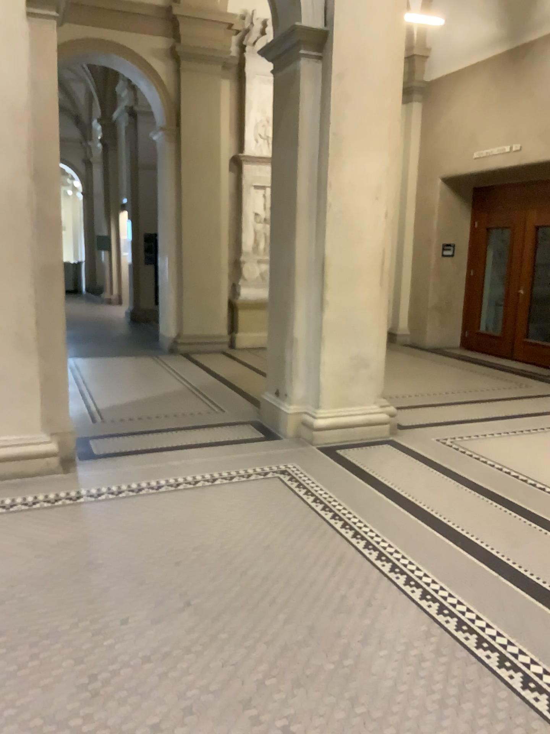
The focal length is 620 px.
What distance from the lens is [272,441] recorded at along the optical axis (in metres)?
4.93

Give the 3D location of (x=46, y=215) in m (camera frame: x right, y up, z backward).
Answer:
(-1.48, 0.93, -3.99)

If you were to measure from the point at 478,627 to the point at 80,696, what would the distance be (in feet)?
5.15

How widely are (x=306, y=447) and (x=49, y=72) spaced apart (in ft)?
10.4

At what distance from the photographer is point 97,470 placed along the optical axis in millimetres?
4223

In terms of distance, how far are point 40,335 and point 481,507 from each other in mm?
3028

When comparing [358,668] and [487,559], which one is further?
[487,559]

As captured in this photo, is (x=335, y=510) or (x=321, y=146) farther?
(x=321, y=146)

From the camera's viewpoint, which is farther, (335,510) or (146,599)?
(335,510)

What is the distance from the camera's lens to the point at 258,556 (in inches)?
122

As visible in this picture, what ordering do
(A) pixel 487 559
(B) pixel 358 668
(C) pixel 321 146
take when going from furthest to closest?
(C) pixel 321 146, (A) pixel 487 559, (B) pixel 358 668

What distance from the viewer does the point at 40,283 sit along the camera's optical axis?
4.05m

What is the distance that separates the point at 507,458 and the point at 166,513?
8.38 ft

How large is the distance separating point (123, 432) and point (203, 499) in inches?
53.2

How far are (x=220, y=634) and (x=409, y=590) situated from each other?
2.95 feet

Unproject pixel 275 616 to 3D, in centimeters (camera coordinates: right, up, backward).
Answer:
(0, -108, -259)

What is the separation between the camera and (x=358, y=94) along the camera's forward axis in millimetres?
4777

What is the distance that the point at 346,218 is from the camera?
490 cm

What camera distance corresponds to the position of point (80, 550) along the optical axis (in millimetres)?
3133

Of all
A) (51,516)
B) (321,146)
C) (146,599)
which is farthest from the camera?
(321,146)

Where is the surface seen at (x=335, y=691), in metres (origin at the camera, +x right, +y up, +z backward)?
(0.22, -1.17, -2.17)

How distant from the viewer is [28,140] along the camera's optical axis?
3.89 meters

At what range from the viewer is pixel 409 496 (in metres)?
3.89
